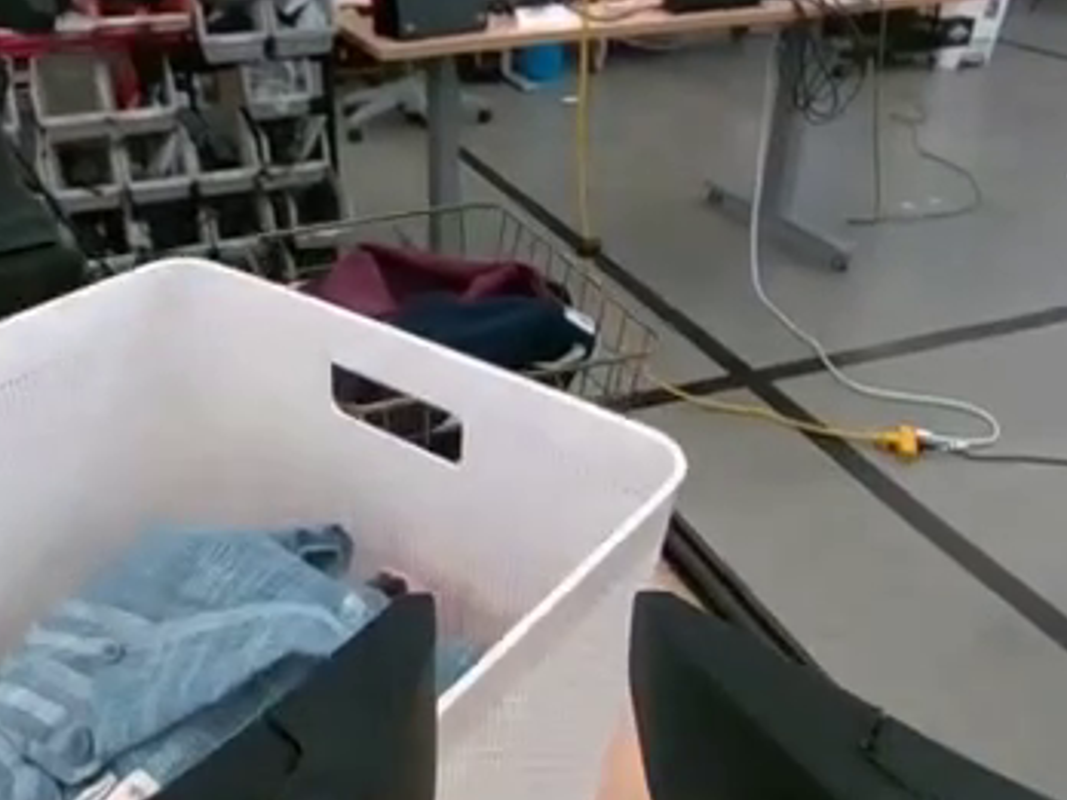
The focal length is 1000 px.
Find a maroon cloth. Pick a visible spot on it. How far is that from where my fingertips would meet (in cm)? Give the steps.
Where the fingertips would meet: pixel (529, 634), depth ≈ 10.9 cm
Maroon cloth: pixel (378, 277), depth ≈ 72.2 cm
Ahead = object depth − fingertip depth = 72.2 − 10.9 = 61.3 cm
Right of the fingertips ≈ -5.0 cm
Down from the fingertips ≈ -15.4 cm
Distance = √(ahead² + right² + down²) = √(61.3² + (-5.0)² + (-15.4)²) = 63.4 cm
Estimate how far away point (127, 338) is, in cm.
48.8
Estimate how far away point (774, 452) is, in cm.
235.3
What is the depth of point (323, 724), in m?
0.073
